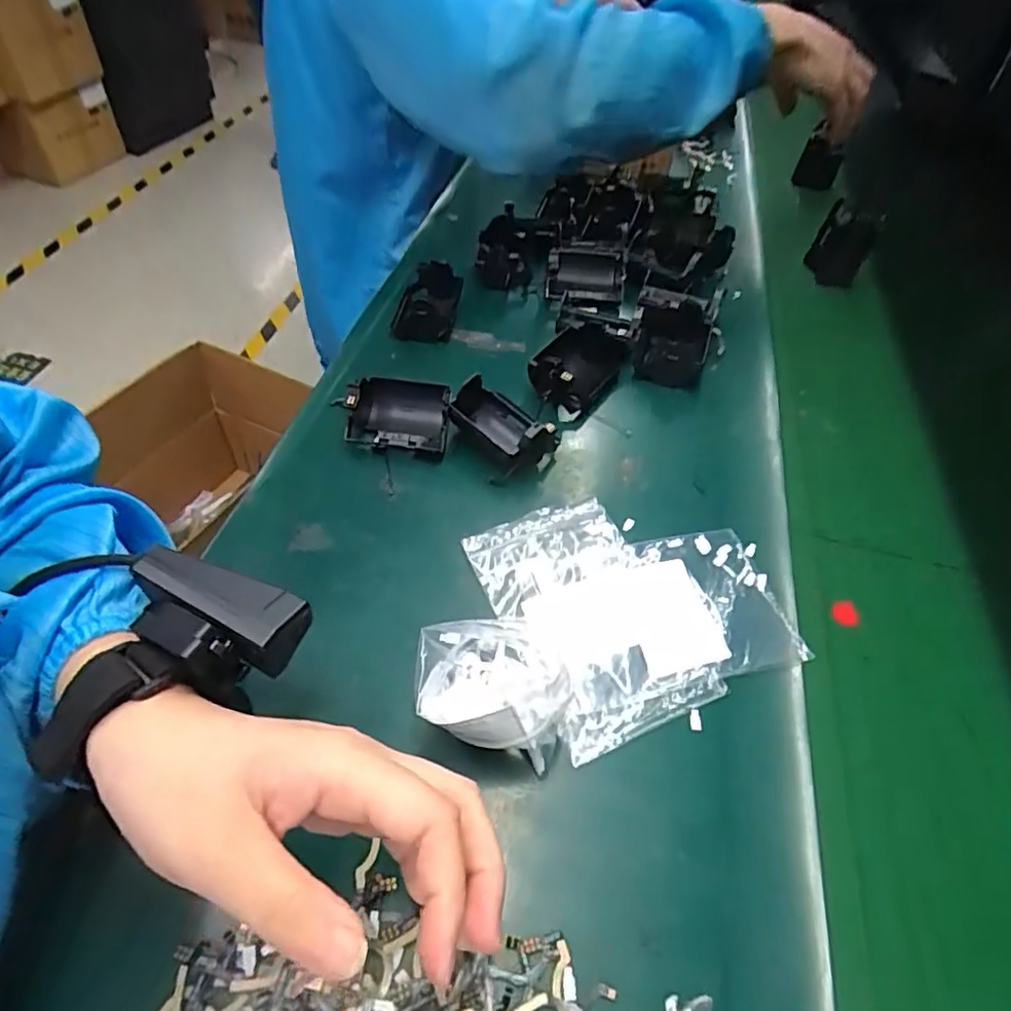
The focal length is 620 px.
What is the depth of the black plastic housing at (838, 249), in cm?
61.9
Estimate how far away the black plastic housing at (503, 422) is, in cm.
43.7
